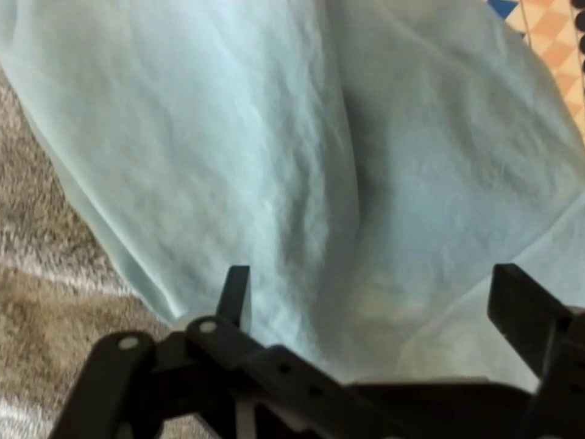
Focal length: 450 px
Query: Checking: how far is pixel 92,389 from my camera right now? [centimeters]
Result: About 9.1 cm from the camera.
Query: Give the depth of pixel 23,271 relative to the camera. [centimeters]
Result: Depth: 18.1 cm.
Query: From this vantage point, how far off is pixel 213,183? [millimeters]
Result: It's 185 mm away.
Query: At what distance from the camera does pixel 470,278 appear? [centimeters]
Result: The camera is 27.8 cm from pixel 470,278.
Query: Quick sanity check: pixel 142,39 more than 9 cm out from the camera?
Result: yep
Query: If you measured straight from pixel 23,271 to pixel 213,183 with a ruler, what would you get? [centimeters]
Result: 8.5 cm
